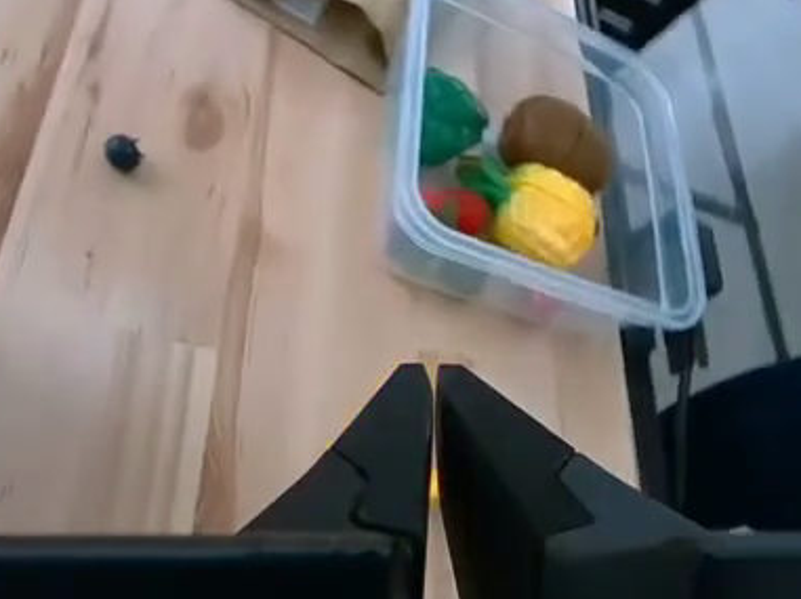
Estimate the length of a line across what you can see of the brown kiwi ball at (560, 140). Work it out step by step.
Actual span ≈ 6.3 cm
Edge pixels: (506, 123), (614, 158)
Span in the image = √((614 - 506)² + (158 - 123)²) = 114 px
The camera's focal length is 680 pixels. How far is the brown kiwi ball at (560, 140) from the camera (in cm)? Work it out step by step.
Distance = focal length × actual span / span in the image = 680 × 6.3 / 114 = 37.6 cm
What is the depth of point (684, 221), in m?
0.350
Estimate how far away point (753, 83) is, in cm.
262.9
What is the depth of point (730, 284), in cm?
200.6
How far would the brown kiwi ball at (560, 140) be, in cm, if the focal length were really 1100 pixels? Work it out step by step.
Distance = focal length × actual span / span in the image = 1100 × 6.3 / 114 = 60.8 cm
